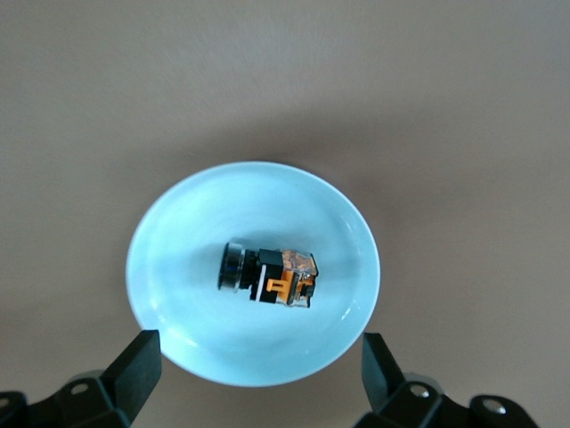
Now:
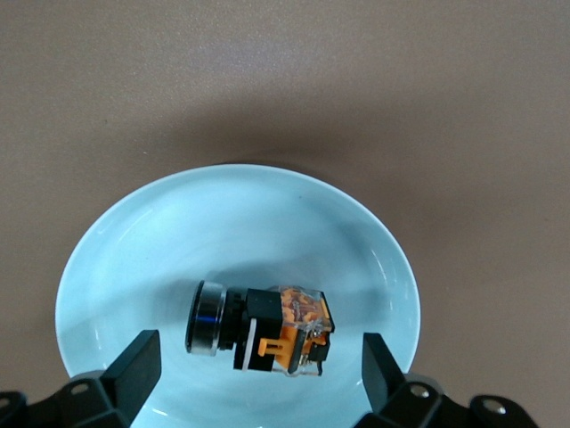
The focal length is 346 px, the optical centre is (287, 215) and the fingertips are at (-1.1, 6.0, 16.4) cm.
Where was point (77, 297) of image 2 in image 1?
[142, 253]
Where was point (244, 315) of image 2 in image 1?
[257, 262]
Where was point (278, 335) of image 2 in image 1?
[280, 277]
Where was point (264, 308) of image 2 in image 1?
[271, 259]
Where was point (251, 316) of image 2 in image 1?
[262, 263]
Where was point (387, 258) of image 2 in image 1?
[359, 233]
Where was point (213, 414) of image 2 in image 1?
[232, 344]
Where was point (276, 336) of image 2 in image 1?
[279, 278]
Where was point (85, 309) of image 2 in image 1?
[146, 262]
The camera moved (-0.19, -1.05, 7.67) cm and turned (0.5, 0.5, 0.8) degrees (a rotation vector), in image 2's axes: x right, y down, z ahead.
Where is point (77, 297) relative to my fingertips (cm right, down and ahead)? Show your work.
Match in image 1: (142, 253)
Lens distortion: small
Corrected for the turn = (142, 253) rotated by (-0.5, -0.5, -0.8) degrees = (139, 258)
Disparity in x = 139 - 77 = 62 px
Pixels from centre = 139 - 287 = -148 px
Depth = (focal length * move right - pixels from centre * move ahead) / disparity = (346 * (-0.19) - (-148) * 7.67) / 62 = (-65.74 - (-1135.16)) / 62 = 1069.42 / 62 = 17.2 cm
Right of the camera = (x - centre x) * depth / focal length = (77 - 287) * 17.2 / 346 = -10.4 cm
Down from the camera = (y - centre y) * depth / focal length = (297 - 215) * 17.2 / 346 = 4.1 cm
Offset = (right, down, depth) - fingertips = (-10.4, 4.1, 17.2) - (-1.1, 6.0, 16.4) = (-9.3, -1.9, 0.8) cm
Is that point where the fingertips would close? no
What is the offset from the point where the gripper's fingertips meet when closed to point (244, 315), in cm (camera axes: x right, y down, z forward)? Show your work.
Match in image 1: (257, 262)
Lens distortion: small
Corrected for the turn = (257, 262) rotated by (-0.5, -0.5, -0.8) degrees = (255, 266)
Disparity in y = 266 - 315 = -49 px
Pixels from centre = 266 - 215 = 51 px
Depth = (focal length * move down - pixels from centre * move ahead) / disparity = (346 * (-1.05) - 51 * 7.67) / (-49) = (-363.3 - 391.17) / (-49) = -754.47 / (-49) = 15.4 cm
Right of the camera = (x - centre x) * depth / focal length = (244 - 287) * 15.4 / 346 = -1.9 cm
Down from the camera = (y - centre y) * depth / focal length = (315 - 215) * 15.4 / 346 = 4.5 cm
Offset = (right, down, depth) - fingertips = (-1.9, 4.5, 15.4) - (-1.1, 6.0, 16.4) = (-0.8, -1.5, -1.0) cm
Is that point where the fingertips would close? maybe
